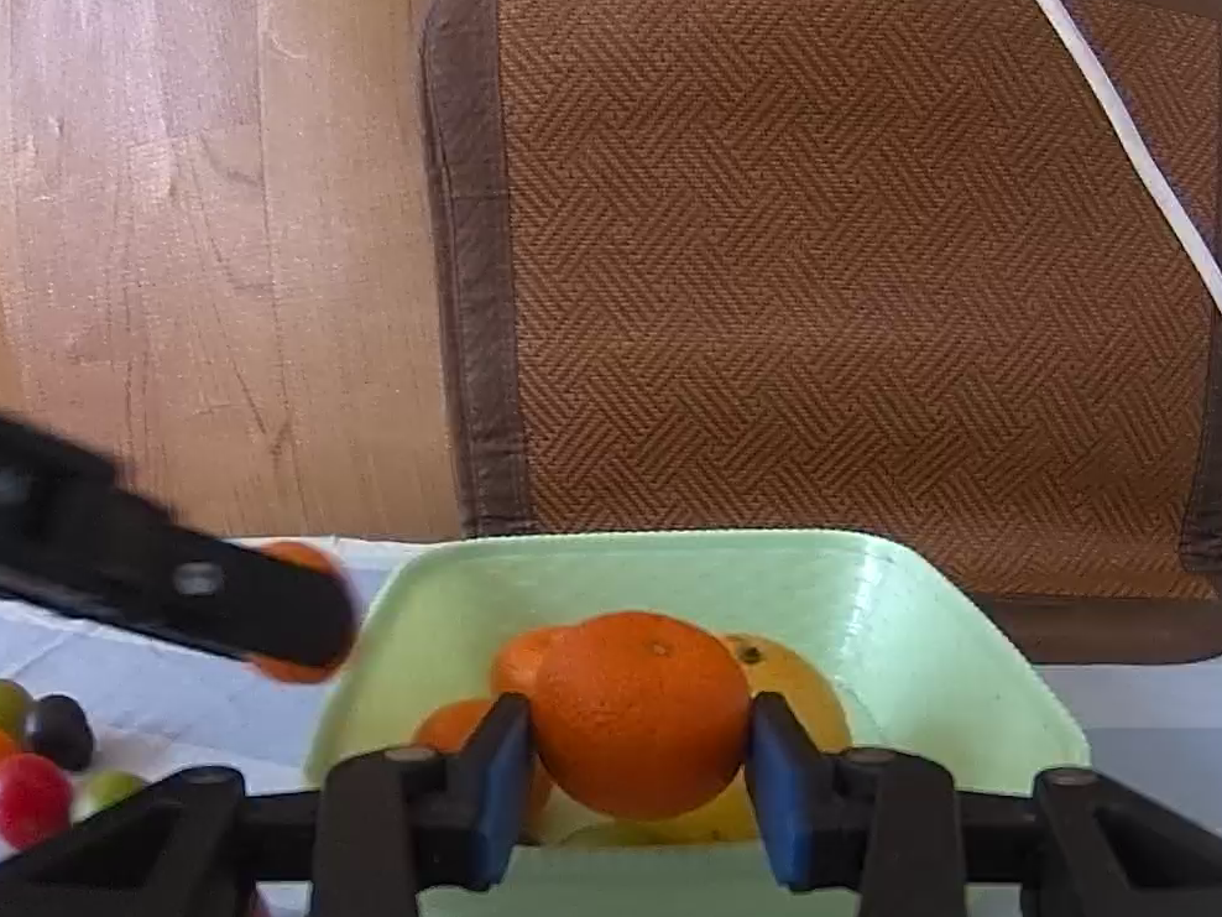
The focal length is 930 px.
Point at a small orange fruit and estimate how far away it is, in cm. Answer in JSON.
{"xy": [640, 698], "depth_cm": 12.9}
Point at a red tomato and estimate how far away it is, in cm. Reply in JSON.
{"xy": [27, 798], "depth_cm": 20.9}
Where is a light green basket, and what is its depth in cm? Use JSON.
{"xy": [914, 660], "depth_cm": 27.6}
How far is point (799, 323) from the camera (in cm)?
39.0
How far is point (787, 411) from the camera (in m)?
0.403
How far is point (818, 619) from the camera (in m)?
0.316
